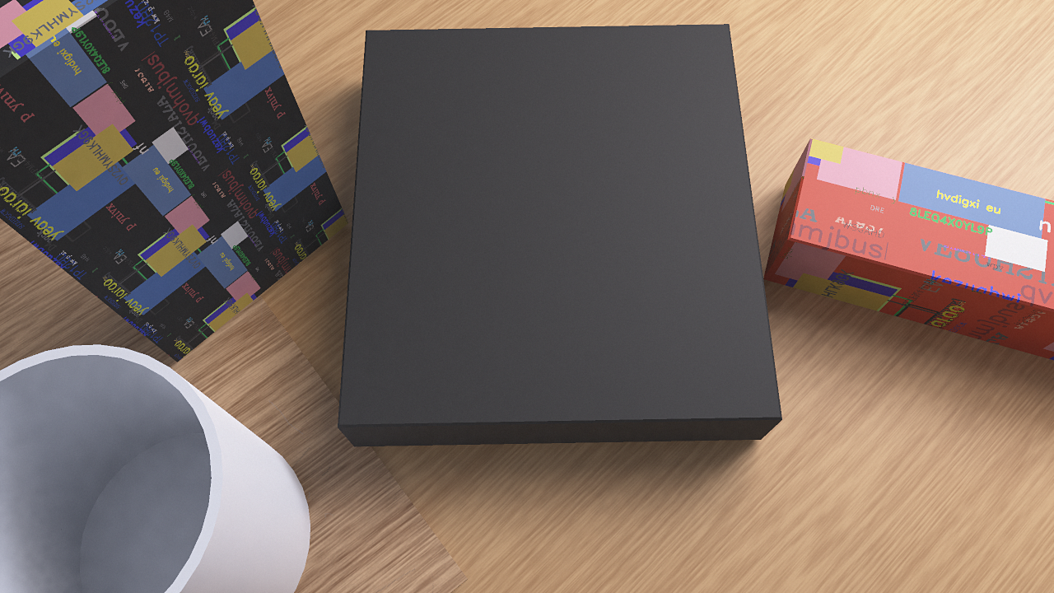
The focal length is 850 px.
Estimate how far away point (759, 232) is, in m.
0.357
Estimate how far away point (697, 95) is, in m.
0.345
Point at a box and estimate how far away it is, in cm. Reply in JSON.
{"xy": [554, 241], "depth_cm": 32.0}
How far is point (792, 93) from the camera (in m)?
0.384
